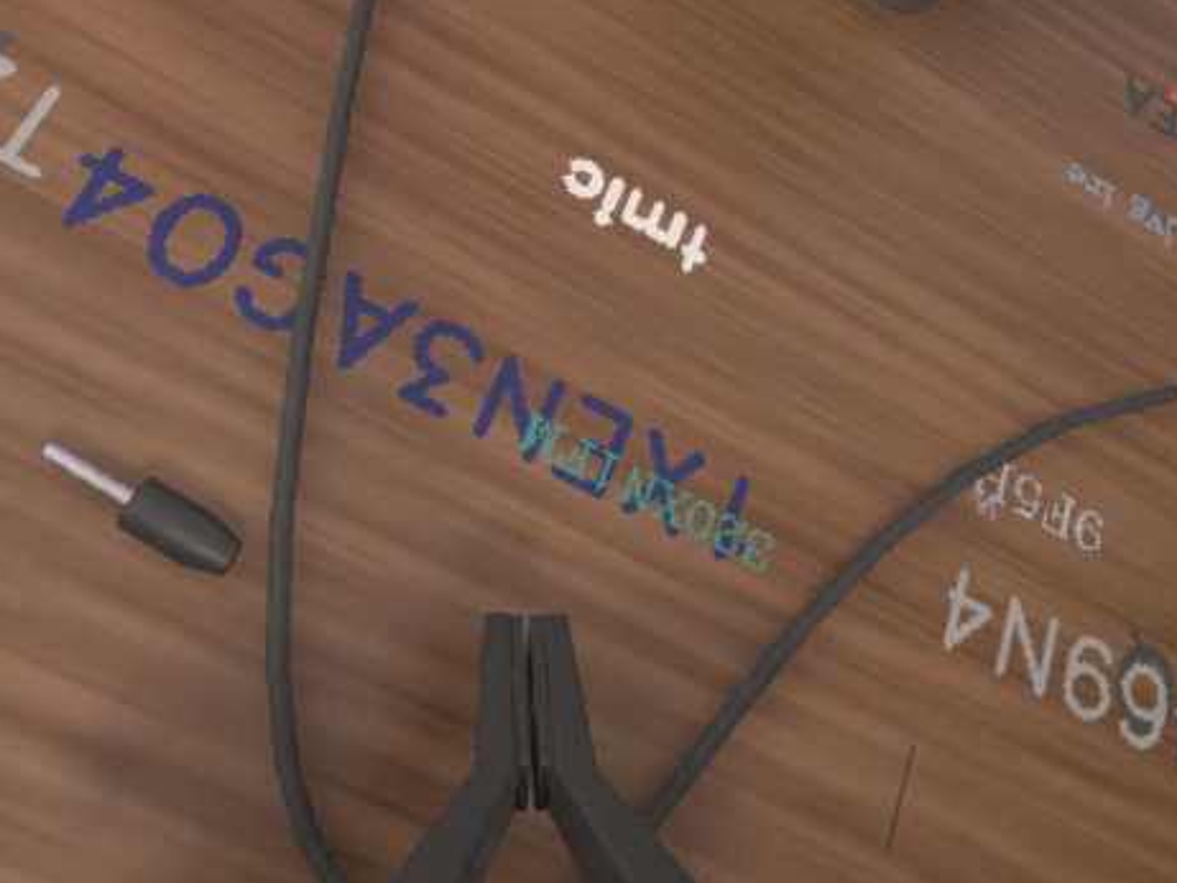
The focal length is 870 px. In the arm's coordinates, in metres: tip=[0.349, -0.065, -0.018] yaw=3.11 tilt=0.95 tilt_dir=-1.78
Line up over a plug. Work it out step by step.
Plug: at (157, 514)
Spot straight below the gripper: (491, 644)
Offset right in the image ≈ -0.064 m
Offset up in the image ≈ 0.021 m
Image right, in the arm's axes = (cos(yaw), sin(yaw)) = (cos(3.11), sin(3.11)) = (-1.000, 0.032)
Image up, in the arm's axes = (-sin(yaw), cos(yaw)) = (-0.032, -1.000)
Move = offset right × image right + offset up × image up = -0.064 × (-1.000, 0.032) + 0.021 × (-0.032, -1.000) = (0.063, -0.023) m
Target = tip + move = (0.349, -0.065) + (0.063, -0.023) = (0.412, -0.088) m
Length of the move = √(0.063² + (-0.023)²) = 0.067 m
Lined up to begin with (within 0.02 m)? 0.067 ≥ 0.02, so no
